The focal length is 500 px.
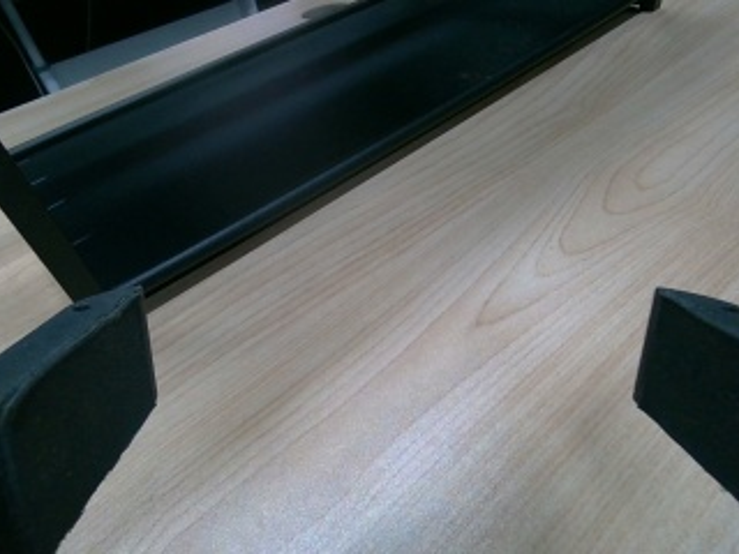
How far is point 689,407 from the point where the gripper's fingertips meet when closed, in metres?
0.06

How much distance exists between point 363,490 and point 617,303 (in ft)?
0.45

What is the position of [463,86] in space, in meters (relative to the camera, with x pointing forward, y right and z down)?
(0.396, 0.073, -0.149)

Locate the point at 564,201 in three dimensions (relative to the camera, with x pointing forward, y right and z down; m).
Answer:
(0.289, 0.110, -0.042)

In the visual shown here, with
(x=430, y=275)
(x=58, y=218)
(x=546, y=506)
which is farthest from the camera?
(x=58, y=218)

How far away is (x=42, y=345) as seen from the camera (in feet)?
0.22

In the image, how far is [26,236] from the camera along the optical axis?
23.1cm

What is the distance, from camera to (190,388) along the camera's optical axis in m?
0.22

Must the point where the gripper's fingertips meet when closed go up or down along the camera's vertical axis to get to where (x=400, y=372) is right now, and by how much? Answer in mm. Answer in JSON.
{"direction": "down", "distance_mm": 34}

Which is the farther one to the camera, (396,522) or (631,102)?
(631,102)

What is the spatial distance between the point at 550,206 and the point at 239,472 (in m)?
0.21

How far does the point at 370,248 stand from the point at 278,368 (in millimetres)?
91

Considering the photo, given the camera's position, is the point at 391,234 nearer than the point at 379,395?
No

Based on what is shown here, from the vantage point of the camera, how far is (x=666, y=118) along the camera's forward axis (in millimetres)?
344

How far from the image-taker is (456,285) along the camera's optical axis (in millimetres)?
249

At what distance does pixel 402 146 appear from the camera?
1.196ft

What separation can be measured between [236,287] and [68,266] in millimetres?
86

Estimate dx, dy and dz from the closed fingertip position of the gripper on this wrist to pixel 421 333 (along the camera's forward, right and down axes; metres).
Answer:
(0.116, 0.019, 0.019)

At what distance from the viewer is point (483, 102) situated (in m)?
0.40

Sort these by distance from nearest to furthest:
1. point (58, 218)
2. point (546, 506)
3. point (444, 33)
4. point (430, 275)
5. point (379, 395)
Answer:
point (546, 506), point (379, 395), point (430, 275), point (58, 218), point (444, 33)

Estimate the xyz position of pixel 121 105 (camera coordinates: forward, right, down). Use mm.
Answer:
(483, -248, -172)

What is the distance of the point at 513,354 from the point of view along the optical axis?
8.40 inches

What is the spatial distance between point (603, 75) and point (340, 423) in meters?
0.36

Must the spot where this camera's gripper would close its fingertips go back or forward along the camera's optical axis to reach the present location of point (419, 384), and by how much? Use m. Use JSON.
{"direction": "forward", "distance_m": 0.095}

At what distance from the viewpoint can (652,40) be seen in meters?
0.45

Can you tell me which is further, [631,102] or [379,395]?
[631,102]

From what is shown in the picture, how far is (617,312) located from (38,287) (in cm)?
31.9
